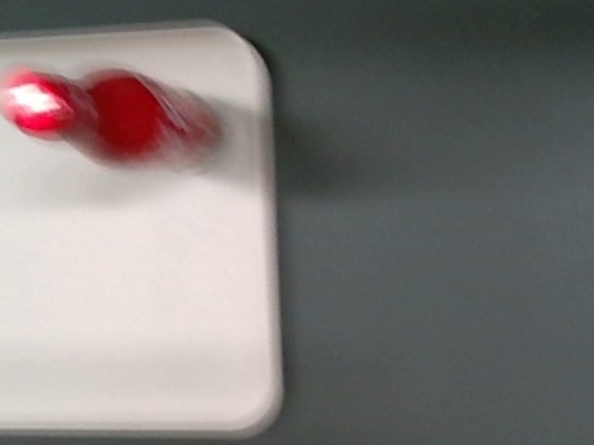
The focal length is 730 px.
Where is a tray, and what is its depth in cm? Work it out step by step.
Location: (14, 310)
Opposite edges: (25, 38), (25, 432)
Apparent span = 432 - 38 = 394 px
Real span ≈ 27.2 cm
Depth = focal length × real span / apparent span = 730 × 27.2 / 394 = 50.4 cm
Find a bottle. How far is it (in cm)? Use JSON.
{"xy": [115, 119], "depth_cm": 34.9}
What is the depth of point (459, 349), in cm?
48.4
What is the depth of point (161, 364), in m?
0.499
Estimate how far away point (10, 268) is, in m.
0.500
